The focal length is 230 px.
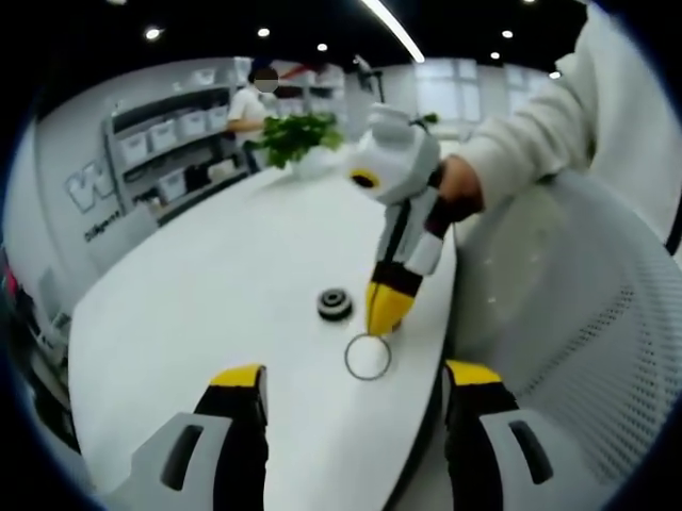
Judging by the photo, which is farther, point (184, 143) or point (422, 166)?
point (184, 143)

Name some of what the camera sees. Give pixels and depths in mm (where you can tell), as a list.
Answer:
- wheel (336, 305): 257 mm
- ring (368, 357)

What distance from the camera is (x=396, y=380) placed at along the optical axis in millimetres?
188

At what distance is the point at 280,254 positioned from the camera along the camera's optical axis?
15.98 inches

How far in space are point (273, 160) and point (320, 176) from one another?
20.8 cm

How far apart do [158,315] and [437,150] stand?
0.493 m

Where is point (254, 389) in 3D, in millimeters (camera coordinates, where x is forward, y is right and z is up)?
(78, -40, -54)

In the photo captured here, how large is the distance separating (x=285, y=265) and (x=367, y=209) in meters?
0.247

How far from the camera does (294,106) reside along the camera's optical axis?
273.7cm

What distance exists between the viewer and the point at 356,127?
459.1cm

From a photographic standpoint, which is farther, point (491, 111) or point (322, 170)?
point (491, 111)

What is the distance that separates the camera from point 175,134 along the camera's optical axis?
1.451m

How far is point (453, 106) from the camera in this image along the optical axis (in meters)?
3.582

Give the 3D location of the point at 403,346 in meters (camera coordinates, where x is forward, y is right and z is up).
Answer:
(0.219, 0.056, -0.088)

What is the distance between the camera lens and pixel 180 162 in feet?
6.322

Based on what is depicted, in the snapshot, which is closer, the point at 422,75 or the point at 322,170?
the point at 322,170

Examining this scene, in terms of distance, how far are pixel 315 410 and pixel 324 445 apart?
1.43 inches

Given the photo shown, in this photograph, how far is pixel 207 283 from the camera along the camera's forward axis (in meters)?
0.364
